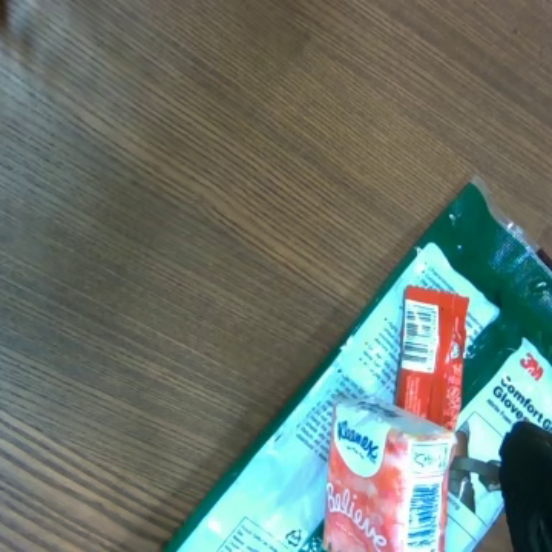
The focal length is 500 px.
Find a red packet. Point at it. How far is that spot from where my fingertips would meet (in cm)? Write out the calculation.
Where the fingertips would meet: at (241, 453), depth ≈ 9.5 cm
Red packet: at (434, 328), depth ≈ 23.4 cm
Ahead = object depth - fingertip depth = 23.4 - 9.5 = 13.9 cm
Right of the fingertips ≈ 8.9 cm
Down from the fingertips ≈ -0.9 cm
Straight-line distance = √(ahead² + right² + down²) = √(13.9² + 8.9² + (-0.9)²) = 16.5 cm
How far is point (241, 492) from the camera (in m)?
0.227
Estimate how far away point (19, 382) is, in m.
0.219
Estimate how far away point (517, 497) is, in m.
0.086
